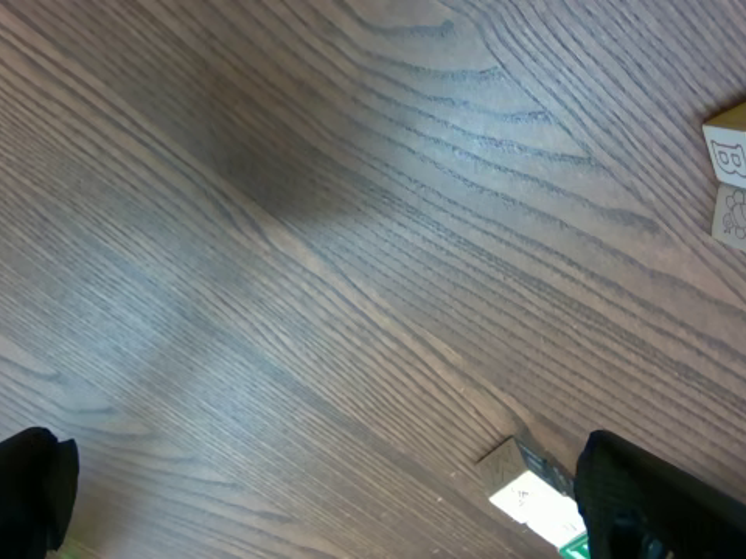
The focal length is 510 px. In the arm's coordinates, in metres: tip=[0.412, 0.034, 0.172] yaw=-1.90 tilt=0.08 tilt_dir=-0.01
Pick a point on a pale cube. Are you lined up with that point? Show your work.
Pale cube: at (735, 156)
Spot straight below the gripper: (314, 217)
Offset right in the image ≈ 0.186 m
Offset up in the image ≈ 0.037 m
Image right, in the arm's axes = (cos(yaw), sin(yaw)) = (cos(-1.90), sin(-1.90)) = (-0.323, -0.946)
Image up, in the arm's axes = (-sin(yaw), cos(yaw)) = (0.946, -0.323)
Move = offset right * image right + offset up * image up = 0.186 * (-0.323, -0.946) + 0.037 * (0.946, -0.323) = (-0.025, -0.188) m
Target = tip + move = (0.412, 0.034) + (-0.025, -0.188) = (0.387, -0.154) m
Length of the move = sqrt((-0.025)^2 + (-0.188)^2) = 0.190 m
Lined up (within 0.02 m)? 0.190 >= 0.02, so no
